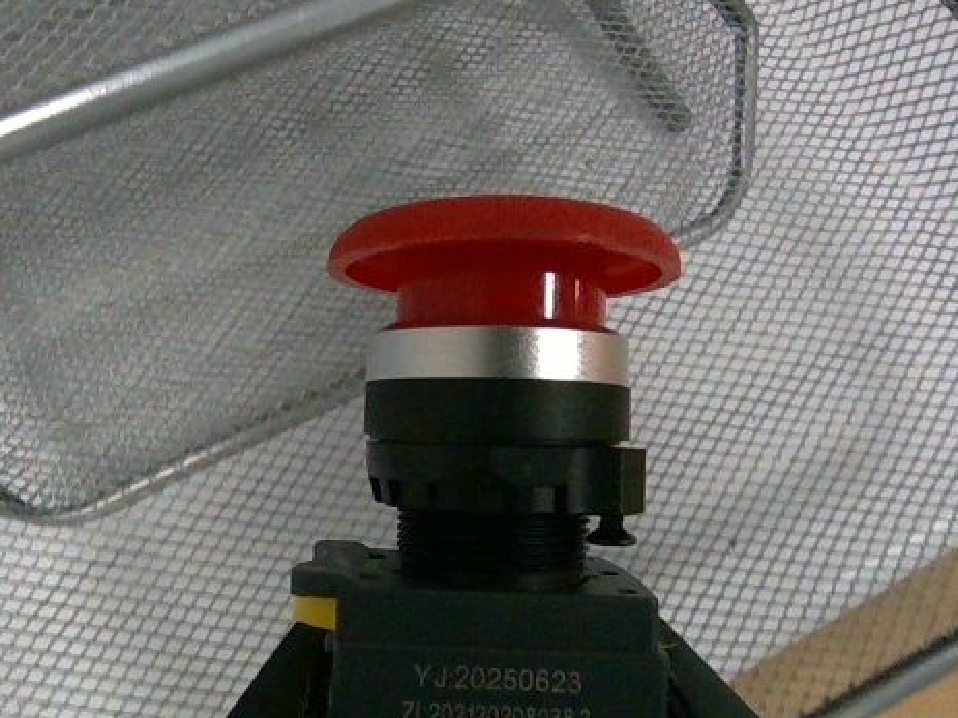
Input: From this photo, how wide is the red cap seen at (466, 259)? Answer in cm.
Output: The real-world width of the red cap seen at (466, 259) is close to 1.2cm.
Input: What is the maximum extent of the red cap seen at (466, 259)? Answer in cm.
Output: The physical length of the red cap seen at (466, 259) comes to roughly 3.6cm.
Input: What's the distance to the red cap seen at (466, 259) from the camera position? Answer in cm.
Output: Along the camera's viewing axis, the red cap seen at (466, 259) is 8.0cm out.
